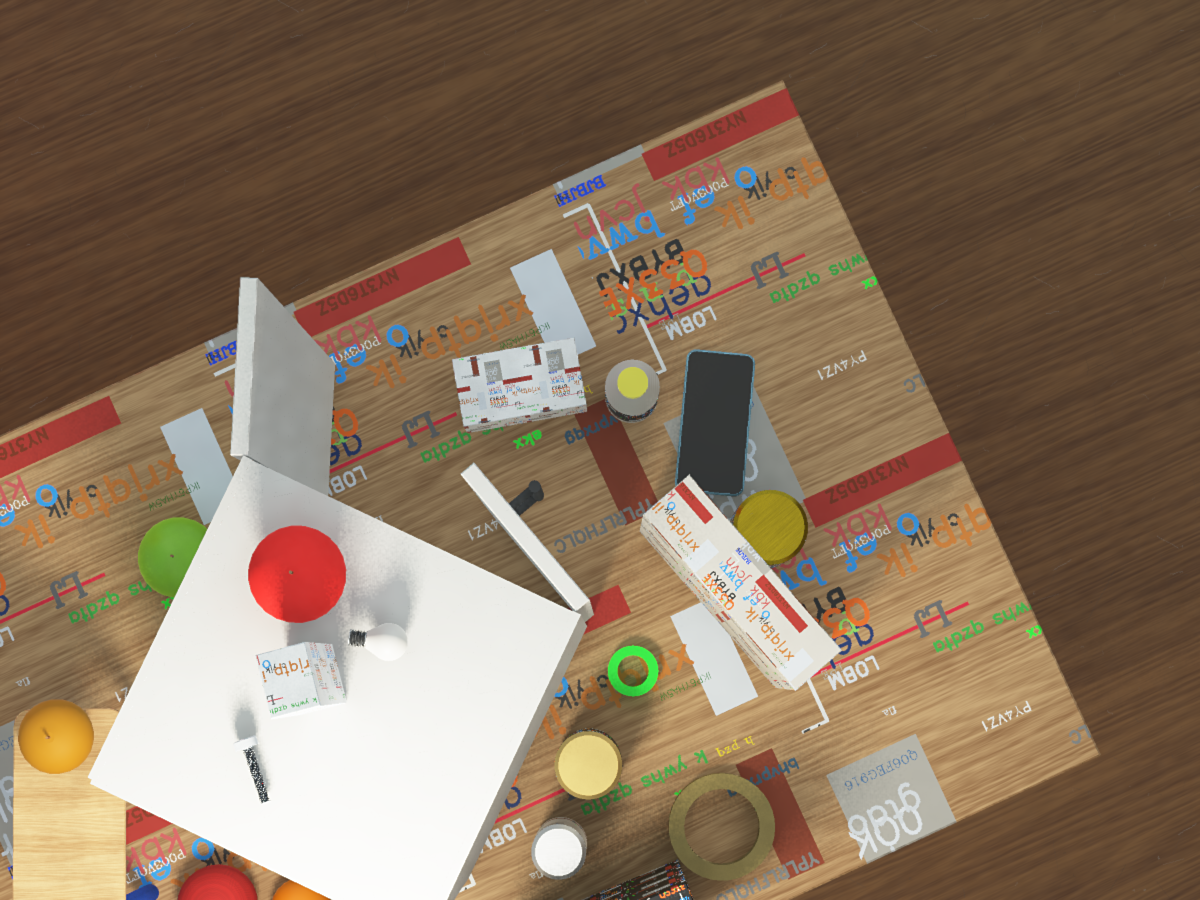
Which is farther from the spot the photo was taken from, the spot at 185,634 or the spot at 569,412? Reply in plain English.
=> the spot at 569,412
camera to the can @ 588,764 distance pls
Measure in m. Reply in plain English.
=> About 2.61 metres from the camera.
The box @ 519,385 or the spot at 234,796, which one's closer? Reply in plain English.
=> It looks like the spot at 234,796 is nearer.
is the spot at 306,657 behind the spot at 574,392 depth-wise
=> No.
What's the depth to the spot at 696,870 in m? Reply in plain English.
=> Estimated at 2.70 metres.
Say the depth of the spot at 606,401. Measure in m. Reply in plain English.
=> 2.72 metres, roughly.
